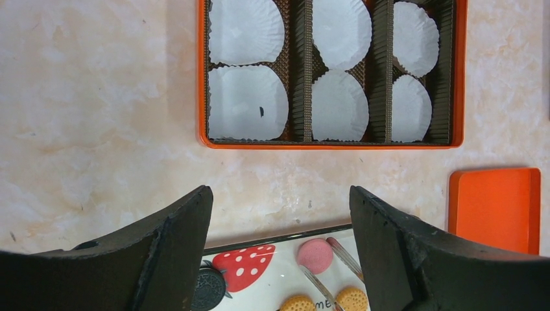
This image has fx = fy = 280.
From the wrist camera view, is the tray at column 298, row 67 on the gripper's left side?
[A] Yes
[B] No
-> [B] No
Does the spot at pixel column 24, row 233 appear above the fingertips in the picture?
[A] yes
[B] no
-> [B] no
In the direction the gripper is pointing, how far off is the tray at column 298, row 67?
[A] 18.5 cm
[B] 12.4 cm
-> [A] 18.5 cm
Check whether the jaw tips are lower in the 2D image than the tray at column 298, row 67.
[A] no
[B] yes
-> [B] yes
